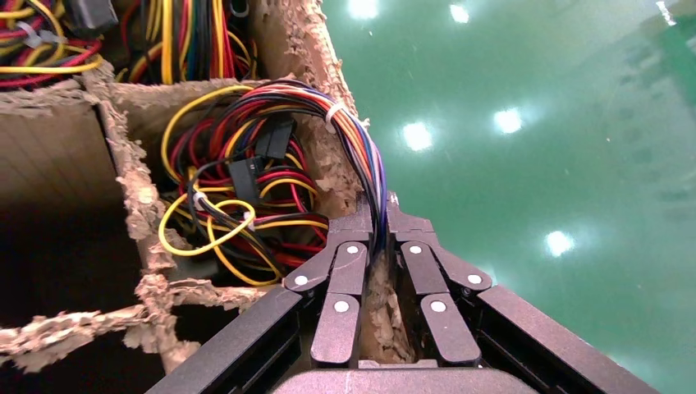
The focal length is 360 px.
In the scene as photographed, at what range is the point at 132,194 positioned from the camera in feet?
0.456

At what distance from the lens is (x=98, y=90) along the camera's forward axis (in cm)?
15.0

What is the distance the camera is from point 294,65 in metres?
0.196

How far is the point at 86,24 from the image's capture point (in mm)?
142

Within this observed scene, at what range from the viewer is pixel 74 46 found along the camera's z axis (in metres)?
0.152

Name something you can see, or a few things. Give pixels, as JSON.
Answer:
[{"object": "power supply", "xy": [238, 205]}]

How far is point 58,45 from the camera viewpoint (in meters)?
0.148

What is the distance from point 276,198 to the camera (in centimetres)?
18.2
